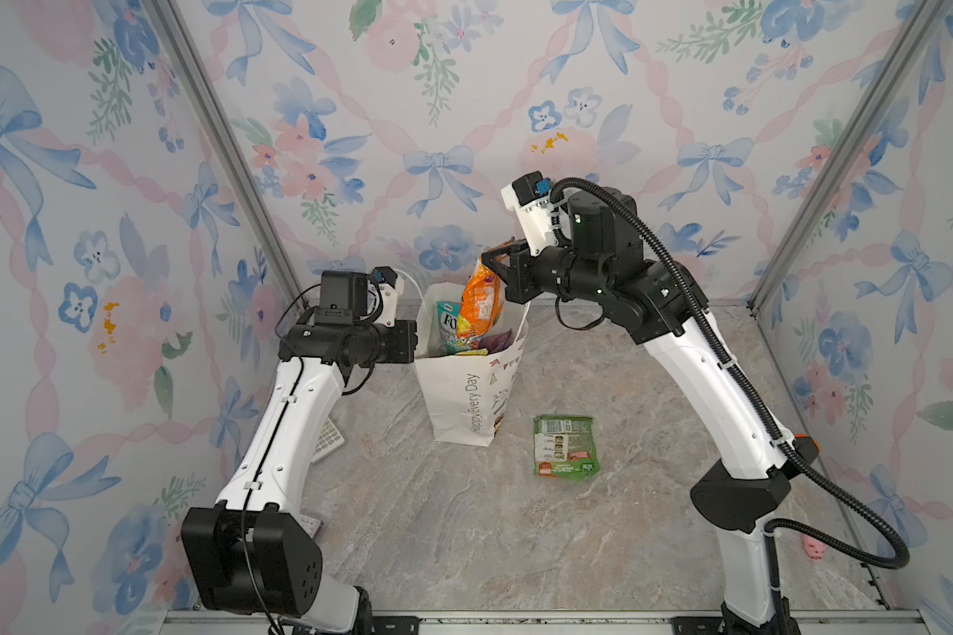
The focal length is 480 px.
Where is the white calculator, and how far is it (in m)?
(330, 439), 0.971 m
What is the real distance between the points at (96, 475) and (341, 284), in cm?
41.1
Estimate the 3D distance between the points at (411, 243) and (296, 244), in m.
0.270
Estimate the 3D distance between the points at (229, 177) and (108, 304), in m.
0.425
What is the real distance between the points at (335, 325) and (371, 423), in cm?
43.9
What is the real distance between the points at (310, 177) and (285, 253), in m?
0.226
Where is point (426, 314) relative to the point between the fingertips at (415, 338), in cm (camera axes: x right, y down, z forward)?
1.0, -4.6, 5.1
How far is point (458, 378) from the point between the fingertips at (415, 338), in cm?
10.1
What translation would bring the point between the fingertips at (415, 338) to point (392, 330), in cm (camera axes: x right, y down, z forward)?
-1.7, -0.9, -10.4
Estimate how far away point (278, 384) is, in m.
0.518
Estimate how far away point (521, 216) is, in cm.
57.5
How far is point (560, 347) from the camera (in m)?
1.145
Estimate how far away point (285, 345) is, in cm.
55.0
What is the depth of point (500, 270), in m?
0.644
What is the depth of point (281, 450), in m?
0.467
